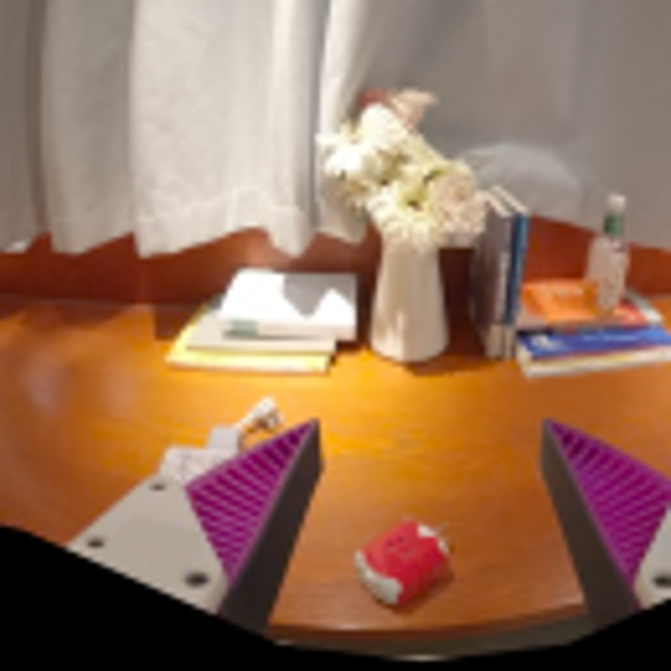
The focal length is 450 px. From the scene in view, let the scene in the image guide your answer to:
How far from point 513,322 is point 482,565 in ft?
1.28

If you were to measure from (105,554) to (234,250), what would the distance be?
2.620 feet

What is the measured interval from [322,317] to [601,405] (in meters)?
0.44

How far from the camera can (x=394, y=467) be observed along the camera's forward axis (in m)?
0.53

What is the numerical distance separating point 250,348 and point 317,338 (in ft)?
0.36

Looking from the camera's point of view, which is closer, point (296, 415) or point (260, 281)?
point (296, 415)

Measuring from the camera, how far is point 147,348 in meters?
0.78

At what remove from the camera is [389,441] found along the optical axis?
56.4 cm

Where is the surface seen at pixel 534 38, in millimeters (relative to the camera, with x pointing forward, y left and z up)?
(564, -309, 477)

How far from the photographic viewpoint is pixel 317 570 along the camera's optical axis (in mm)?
413

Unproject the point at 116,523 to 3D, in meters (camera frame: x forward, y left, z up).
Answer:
(0.090, 0.054, -0.047)

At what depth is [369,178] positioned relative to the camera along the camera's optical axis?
54.8 cm

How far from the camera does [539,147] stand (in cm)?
68.6

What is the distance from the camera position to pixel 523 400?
1.958 ft

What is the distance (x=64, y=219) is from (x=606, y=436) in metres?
0.92

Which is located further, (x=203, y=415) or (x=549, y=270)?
(x=549, y=270)

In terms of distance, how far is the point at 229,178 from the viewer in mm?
722

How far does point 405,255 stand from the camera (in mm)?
642

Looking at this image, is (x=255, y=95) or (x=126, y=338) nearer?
(x=255, y=95)

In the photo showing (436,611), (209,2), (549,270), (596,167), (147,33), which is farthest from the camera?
(549,270)

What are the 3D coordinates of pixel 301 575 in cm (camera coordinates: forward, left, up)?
(40.9, 4.5, -24.5)

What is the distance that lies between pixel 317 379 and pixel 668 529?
62.2cm

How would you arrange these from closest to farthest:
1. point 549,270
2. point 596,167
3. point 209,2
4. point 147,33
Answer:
point 147,33 → point 209,2 → point 596,167 → point 549,270
